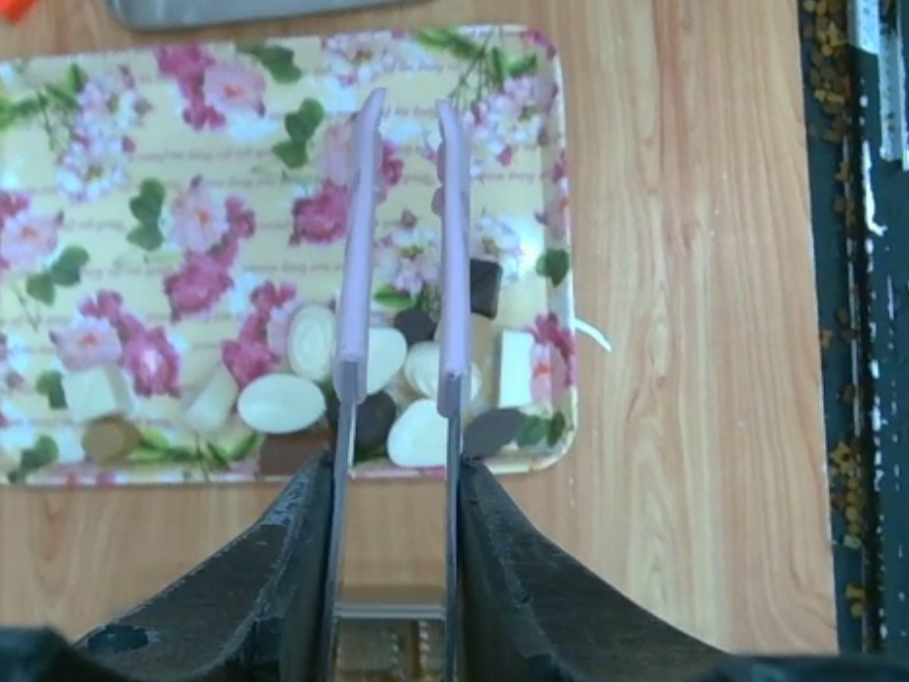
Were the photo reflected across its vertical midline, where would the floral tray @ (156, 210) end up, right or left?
right

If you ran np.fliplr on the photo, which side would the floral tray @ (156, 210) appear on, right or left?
right

